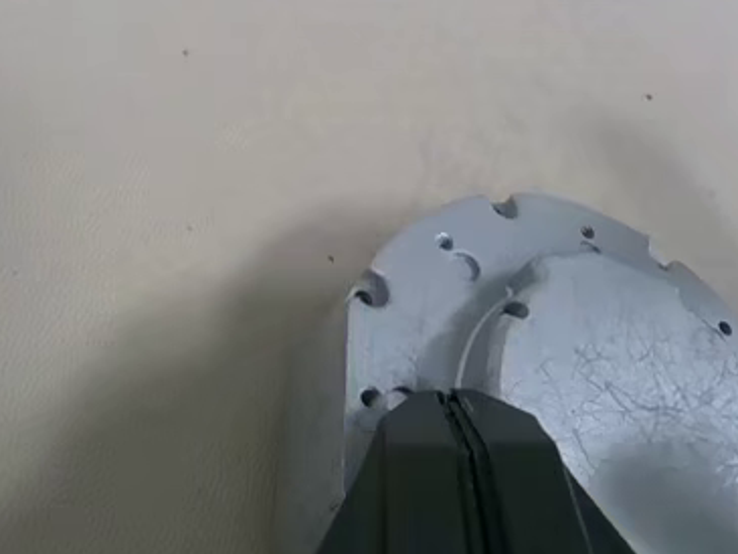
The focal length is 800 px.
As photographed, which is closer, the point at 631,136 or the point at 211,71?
the point at 211,71

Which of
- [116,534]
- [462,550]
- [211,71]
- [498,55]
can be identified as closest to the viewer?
[462,550]

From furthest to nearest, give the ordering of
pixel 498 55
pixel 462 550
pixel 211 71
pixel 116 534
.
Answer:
1. pixel 498 55
2. pixel 211 71
3. pixel 116 534
4. pixel 462 550

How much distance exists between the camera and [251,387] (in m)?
0.129

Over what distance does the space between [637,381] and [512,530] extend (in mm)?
62

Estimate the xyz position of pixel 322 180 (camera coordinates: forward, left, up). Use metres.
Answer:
(0.158, 0.009, 0.019)

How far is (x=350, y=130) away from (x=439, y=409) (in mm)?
90

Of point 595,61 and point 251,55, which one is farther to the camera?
point 595,61

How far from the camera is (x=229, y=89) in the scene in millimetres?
158

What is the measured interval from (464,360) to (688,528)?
0.040m

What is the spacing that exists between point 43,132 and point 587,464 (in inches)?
3.93

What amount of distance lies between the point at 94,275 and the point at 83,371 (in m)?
0.016

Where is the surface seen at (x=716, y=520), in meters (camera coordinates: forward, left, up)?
(0.113, -0.051, -0.036)

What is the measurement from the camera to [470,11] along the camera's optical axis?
21.4cm

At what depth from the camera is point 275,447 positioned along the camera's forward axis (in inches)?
4.97

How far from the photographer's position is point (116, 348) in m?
0.119

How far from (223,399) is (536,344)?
4.9 cm

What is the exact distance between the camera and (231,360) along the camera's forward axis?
129mm

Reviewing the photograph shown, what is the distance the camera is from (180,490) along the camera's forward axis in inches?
4.51

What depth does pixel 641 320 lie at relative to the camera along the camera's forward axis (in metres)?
0.126

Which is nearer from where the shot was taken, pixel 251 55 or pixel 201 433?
pixel 201 433

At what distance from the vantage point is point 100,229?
0.421 ft

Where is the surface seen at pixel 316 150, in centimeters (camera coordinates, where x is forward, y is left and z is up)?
(16.1, 1.0, 2.5)
